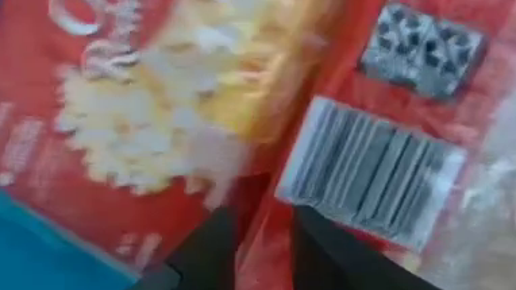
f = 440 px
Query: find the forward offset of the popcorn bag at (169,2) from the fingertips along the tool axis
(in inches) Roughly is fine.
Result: 1 inch
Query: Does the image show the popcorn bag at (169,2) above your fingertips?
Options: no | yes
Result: yes
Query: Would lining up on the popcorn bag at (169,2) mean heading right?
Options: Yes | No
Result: No
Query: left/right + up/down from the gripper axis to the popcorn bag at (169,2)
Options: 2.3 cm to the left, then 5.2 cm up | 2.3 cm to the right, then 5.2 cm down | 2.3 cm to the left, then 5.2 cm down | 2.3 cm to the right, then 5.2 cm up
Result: 2.3 cm to the left, then 5.2 cm up
